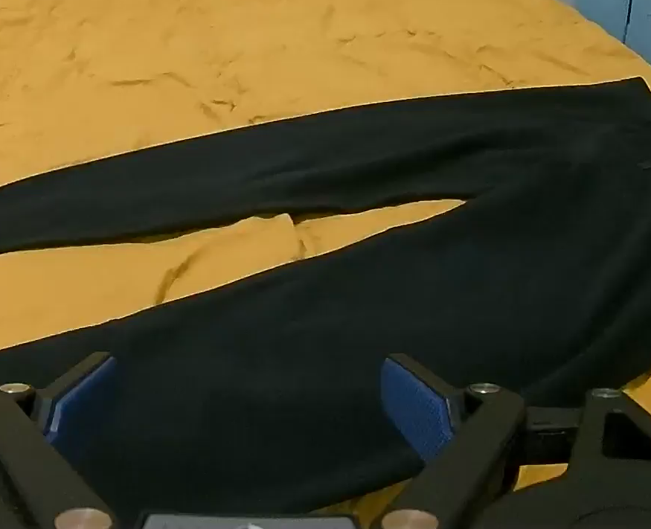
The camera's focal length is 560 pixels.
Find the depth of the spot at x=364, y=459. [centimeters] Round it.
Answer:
24 centimeters.
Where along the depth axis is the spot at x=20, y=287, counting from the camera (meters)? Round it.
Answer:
0.37 meters.
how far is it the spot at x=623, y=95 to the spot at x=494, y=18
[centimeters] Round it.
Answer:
34 centimeters.
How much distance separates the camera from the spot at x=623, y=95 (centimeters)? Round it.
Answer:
61 centimeters.
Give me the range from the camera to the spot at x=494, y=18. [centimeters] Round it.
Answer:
86 centimeters.
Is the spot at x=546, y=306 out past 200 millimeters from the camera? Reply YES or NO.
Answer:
YES.
